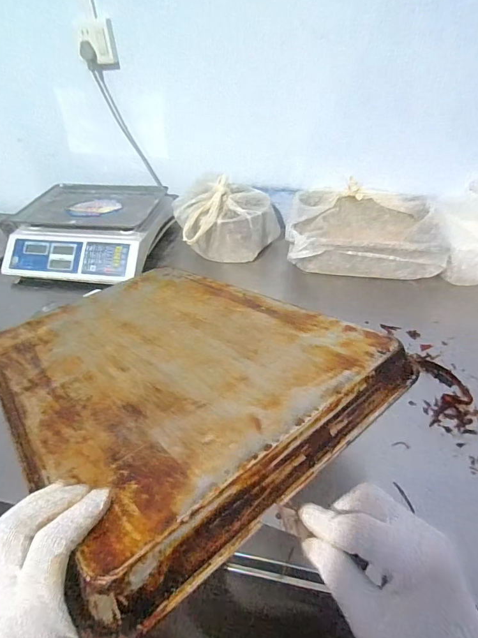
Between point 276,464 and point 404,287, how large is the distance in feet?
1.998

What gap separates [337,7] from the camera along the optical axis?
2.413 ft

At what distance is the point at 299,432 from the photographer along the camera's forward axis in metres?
0.333

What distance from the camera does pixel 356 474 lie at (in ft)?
1.711

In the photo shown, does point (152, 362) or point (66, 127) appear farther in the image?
point (66, 127)

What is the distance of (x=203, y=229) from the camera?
827 millimetres

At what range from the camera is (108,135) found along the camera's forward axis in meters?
0.984

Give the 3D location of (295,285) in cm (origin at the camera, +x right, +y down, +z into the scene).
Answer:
(13.9, -8.3, 93.6)

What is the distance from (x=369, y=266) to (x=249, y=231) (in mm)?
273

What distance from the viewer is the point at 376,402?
396 millimetres

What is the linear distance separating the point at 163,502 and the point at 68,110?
40.58 inches

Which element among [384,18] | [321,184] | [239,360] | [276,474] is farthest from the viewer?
[321,184]

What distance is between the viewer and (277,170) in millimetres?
976

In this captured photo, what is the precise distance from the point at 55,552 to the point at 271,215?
785 millimetres

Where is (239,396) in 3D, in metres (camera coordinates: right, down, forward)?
(0.000, 0.078, 0.385)

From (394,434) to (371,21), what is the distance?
780mm

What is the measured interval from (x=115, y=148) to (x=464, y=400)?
38.87 inches

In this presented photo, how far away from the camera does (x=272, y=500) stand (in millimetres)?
318

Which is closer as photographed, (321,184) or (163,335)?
(163,335)

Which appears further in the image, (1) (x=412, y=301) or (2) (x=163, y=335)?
(1) (x=412, y=301)

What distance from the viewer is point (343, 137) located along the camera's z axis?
89.7 cm

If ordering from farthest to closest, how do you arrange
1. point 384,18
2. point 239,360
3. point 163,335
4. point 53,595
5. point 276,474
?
point 384,18 > point 163,335 > point 239,360 > point 276,474 > point 53,595

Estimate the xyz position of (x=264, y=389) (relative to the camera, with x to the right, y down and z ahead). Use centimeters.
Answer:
(2.6, 7.2, 39.0)
